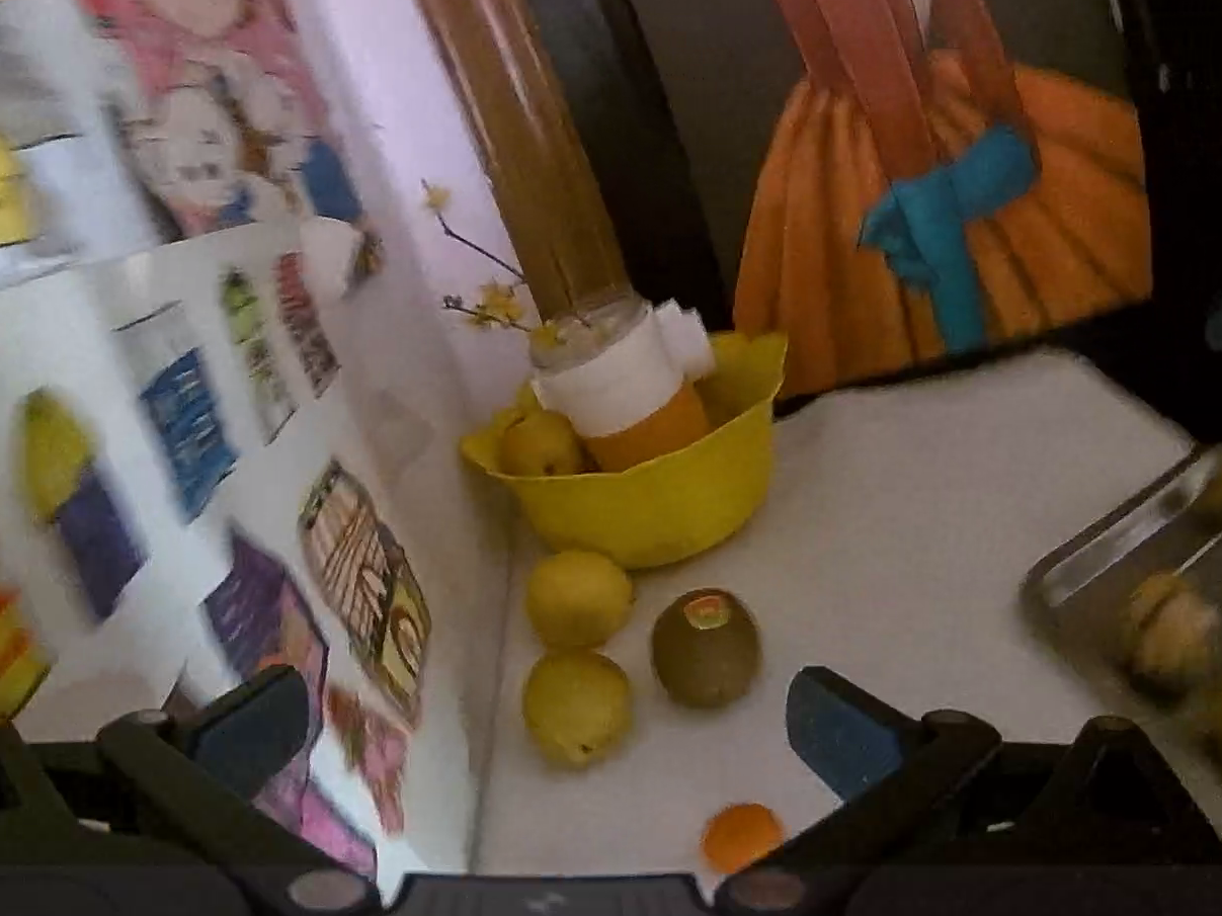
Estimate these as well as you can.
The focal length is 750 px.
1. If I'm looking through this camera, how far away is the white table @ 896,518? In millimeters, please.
About 438 mm.
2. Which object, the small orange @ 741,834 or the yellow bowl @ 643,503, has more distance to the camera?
The yellow bowl.
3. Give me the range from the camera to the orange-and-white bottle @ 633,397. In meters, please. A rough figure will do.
About 0.44 m.
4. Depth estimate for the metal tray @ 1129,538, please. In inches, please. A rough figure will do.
About 13 in.
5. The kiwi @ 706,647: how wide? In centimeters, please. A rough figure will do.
About 6 cm.
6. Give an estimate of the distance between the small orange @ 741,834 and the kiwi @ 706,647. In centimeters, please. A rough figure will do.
About 10 cm.
